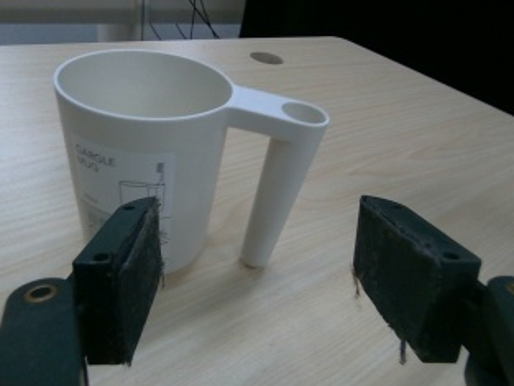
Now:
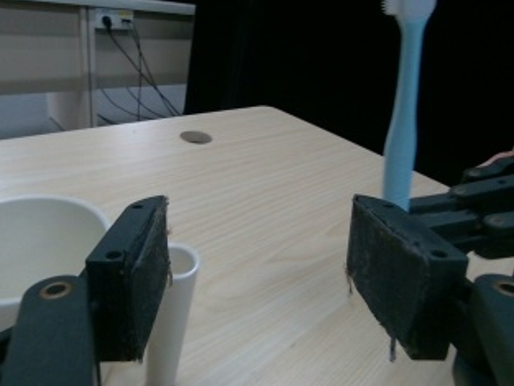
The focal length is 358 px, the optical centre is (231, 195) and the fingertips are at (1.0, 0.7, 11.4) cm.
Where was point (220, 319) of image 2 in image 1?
[308, 216]
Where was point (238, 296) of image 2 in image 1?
[324, 199]
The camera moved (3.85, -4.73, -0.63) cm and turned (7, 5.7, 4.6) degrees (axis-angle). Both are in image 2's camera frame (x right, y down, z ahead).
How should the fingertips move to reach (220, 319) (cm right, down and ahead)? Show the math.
Match in image 1: (308, 216)
Lens distortion: small
Without the rotation = (308, 216) rotated by (-7, -5.7, -4.6) degrees = (275, 255)
Disparity in y = 255 − 319 = -64 px
Pixels from centre = 255 − 195 = 60 px
Depth = (focal length × move down − pixels from centre × move ahead) / disparity = (358 × (-4.73) − 60 × (-0.63)) / (-64) = (-1693.34 − (-37.8)) / (-64) = -1655.54 / (-64) = 25.9 cm
Right of the camera = (x − centre x) × depth / focal length = (220 − 231) × 25.9 / 358 = -0.8 cm
Down from the camera = (y − centre y) × depth / focal length = (319 − 195) × 25.9 / 358 = 9.0 cm
From the fingertips = (right, down, depth) − fingertips = (-0.8, 9.0, 25.9) − (1.0, 0.7, 11.4) = (-1.8, 8.3, 14.5) cm
If I closed now, would that point be between the fingertips? no
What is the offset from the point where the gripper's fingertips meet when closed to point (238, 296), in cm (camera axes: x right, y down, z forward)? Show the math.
Match in image 1: (324, 199)
Lens distortion: small
Without the rotation = (324, 199) rotated by (-7, -5.7, -4.6) degrees = (289, 236)
Disparity in y = 236 − 296 = -60 px
Pixels from centre = 236 − 195 = 41 px
Depth = (focal length × move down − pixels from centre × move ahead) / disparity = (358 × (-4.73) − 41 × (-0.63)) / (-60) = (-1693.34 − (-25.83)) / (-60) = -1667.51 / (-60) = 27.8 cm
Right of the camera = (x − centre x) × depth / focal length = (238 − 231) × 27.8 / 358 = 0.5 cm
Down from the camera = (y − centre y) × depth / focal length = (296 − 195) × 27.8 / 358 = 7.8 cm
From the fingertips = (right, down, depth) − fingertips = (0.5, 7.8, 27.8) − (1.0, 0.7, 11.4) = (-0.5, 7.1, 16.4) cm
If I closed now, would that point be between the fingertips? no
